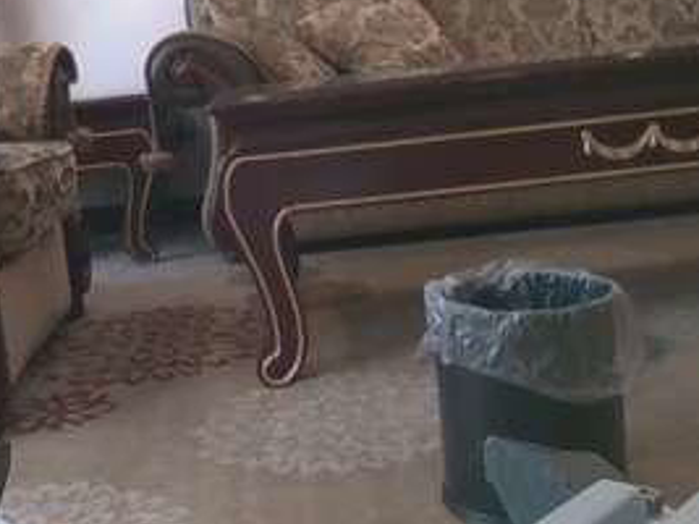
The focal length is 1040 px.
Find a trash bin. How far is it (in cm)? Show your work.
Pixel: (535, 347)
Opposite edges: (439, 403), (629, 380)
Size in the image = √((629 − 439)² + (403 − 380)²) = 191 px
Real size ≈ 21.1 cm
Depth = focal length × real size / size in the image = 1040 × 21.1 / 191 = 114.9 cm
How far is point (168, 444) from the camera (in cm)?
159.5
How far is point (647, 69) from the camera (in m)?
1.647
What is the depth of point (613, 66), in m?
1.573
